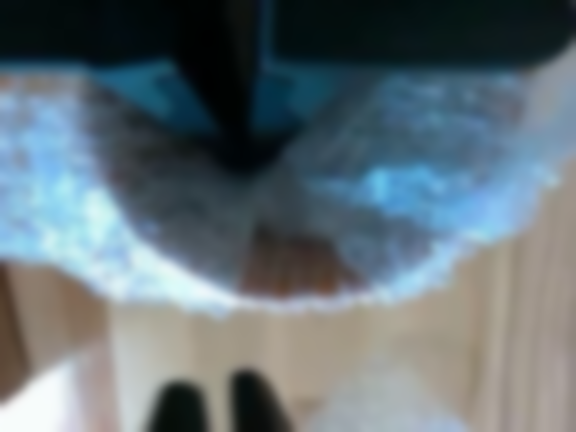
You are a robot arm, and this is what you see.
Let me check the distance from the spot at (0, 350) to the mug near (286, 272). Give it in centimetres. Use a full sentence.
The estimated distance from the mug near (286, 272) to the spot at (0, 350) is 17.8 cm.

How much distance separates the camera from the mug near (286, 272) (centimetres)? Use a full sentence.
Looking through the camera, the mug near (286, 272) is about 9.1 cm away.

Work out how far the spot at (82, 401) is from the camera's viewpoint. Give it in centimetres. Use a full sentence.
The estimated depth of the spot at (82, 401) from the camera is 18.6 cm.

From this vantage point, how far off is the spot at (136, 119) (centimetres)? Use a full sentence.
The distance from the camera to the spot at (136, 119) comes out to 8.8 cm.

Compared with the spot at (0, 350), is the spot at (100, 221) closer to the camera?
Yes

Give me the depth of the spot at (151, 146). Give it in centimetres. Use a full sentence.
The spot at (151, 146) lies at roughly 9.0 cm from the camera.

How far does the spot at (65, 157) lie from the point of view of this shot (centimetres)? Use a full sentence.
The spot at (65, 157) lies at roughly 8.9 cm from the camera.

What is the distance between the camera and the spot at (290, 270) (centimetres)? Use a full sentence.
The spot at (290, 270) appears at a camera distance of 9.1 cm.

